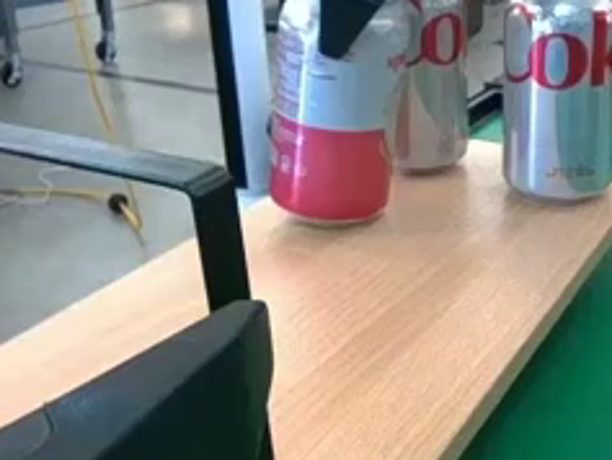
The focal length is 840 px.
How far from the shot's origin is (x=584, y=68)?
430mm

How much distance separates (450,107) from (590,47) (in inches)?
4.22

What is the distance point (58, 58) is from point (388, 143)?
3.589 m

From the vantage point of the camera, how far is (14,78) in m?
3.501

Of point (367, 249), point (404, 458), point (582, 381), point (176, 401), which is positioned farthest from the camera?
point (367, 249)

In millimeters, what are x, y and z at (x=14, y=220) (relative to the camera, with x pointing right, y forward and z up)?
(-785, 2480, 29)

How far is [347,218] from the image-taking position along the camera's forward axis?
441mm

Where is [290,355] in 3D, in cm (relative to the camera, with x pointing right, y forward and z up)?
(-0.5, 35.2, -5.1)

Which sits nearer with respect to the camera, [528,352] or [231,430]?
[231,430]

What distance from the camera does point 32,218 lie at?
2.490 metres

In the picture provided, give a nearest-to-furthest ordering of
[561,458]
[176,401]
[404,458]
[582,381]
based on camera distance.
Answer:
[176,401] < [404,458] < [561,458] < [582,381]

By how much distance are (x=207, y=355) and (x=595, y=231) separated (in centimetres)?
37.6

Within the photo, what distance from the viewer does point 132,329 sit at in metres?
0.386

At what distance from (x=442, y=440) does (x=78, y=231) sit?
2.186 metres

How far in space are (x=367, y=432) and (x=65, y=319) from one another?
16.4 cm

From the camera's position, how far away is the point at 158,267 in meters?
0.444

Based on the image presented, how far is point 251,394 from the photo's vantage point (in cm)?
10.0

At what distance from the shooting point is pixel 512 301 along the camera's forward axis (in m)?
0.375

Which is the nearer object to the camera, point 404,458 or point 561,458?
point 404,458

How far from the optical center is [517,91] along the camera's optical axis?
0.457 metres

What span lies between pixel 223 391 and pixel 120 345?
294 millimetres

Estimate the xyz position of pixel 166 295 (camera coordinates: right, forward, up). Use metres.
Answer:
(-0.063, 0.412, -0.030)

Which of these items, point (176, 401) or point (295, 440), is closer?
point (176, 401)
